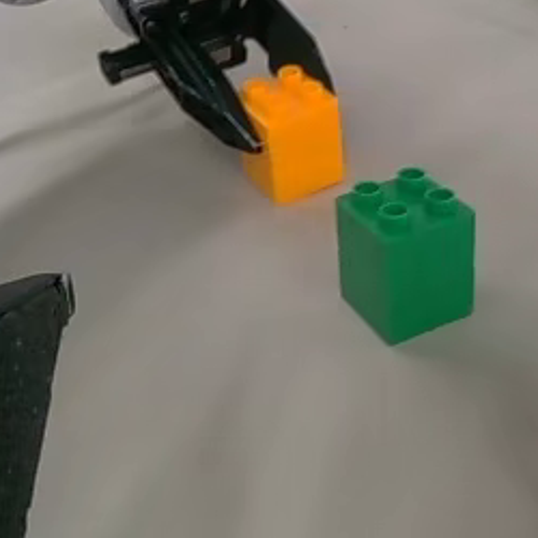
Hit the green cube located at (x=407, y=233) sideways toward the nearest side edge of the frame. Which way is that, right or left?
right
If this photo were flipped vertically, which side would the green cube located at (x=407, y=233) be on, right or left?
right
